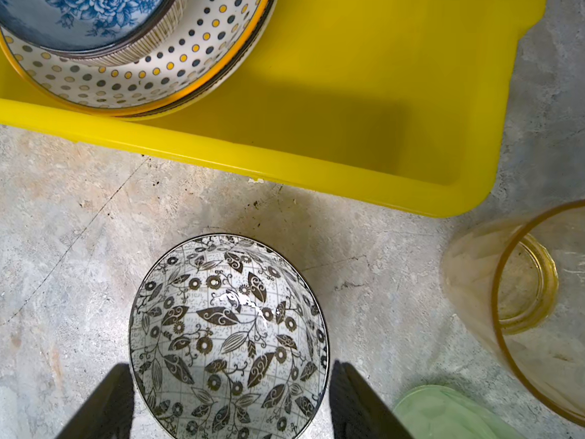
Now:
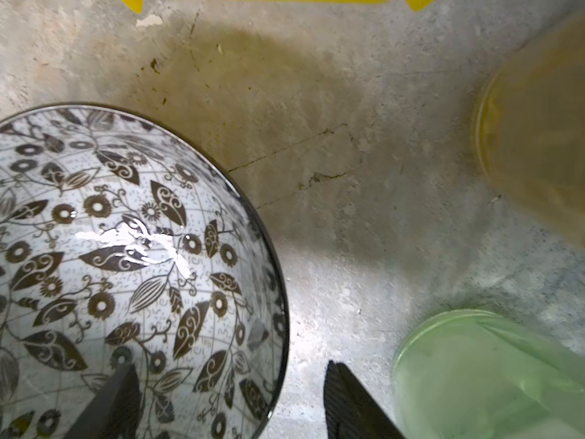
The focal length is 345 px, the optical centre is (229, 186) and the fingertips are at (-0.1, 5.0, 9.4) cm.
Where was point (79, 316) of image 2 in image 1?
[191, 349]
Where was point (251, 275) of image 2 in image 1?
[305, 336]
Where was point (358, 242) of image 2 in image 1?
[370, 329]
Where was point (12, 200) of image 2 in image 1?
[177, 272]
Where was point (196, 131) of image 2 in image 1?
[275, 245]
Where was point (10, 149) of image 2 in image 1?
[193, 248]
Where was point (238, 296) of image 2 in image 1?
[294, 350]
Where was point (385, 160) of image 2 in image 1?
[388, 280]
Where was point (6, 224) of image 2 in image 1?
[169, 285]
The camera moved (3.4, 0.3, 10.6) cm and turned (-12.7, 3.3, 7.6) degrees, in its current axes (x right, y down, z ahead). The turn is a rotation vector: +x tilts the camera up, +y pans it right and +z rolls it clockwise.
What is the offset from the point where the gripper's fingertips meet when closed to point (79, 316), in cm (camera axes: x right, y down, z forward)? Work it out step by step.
In image 1: (191, 349)
Lens distortion: small
With the camera's turn undone = (191, 349) rotated by (12.7, -3.3, -7.6) degrees = (190, 268)
Shift in x = 190 - 79 = 111 px
Pixels from centre = 190 - 229 = -39 px
Depth = (focal length * move right - pixels from centre * move ahead) / shift = (345 * 3.4 - (-39) * 10.6) / 111 = (1173 - (-413.4)) / 111 = 1586.4 / 111 = 14.3 cm
Right of the camera ~ -6.2 cm
Down from the camera ~ 5.0 cm
Offset = (right, down, depth) - fingertips = (-6.2, 5.0, 14.3) - (-0.1, 5.0, 9.4) = (-6.1, 0.0, 4.9) cm
Between the fingers? no
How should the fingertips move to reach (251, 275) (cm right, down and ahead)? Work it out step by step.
In image 1: (305, 336)
Lens distortion: small
With the camera's turn undone = (305, 336) rotated by (12.7, -3.3, -7.6) degrees = (293, 242)
Shift in x = 293 - 251 = 42 px
Pixels from centre = 293 - 229 = 64 px
Depth = (focal length * move right - pixels from centre * move ahead) / shift = (345 * 3.4 - 64 * 10.6) / 42 = (1173 - 678.4) / 42 = 494.6 / 42 = 11.8 cm
Right of the camera ~ 0.7 cm
Down from the camera ~ 2.8 cm
Offset = (right, down, depth) - fingertips = (0.7, 2.8, 11.8) - (-0.1, 5.0, 9.4) = (0.8, -2.2, 2.4) cm
Between the fingers? no
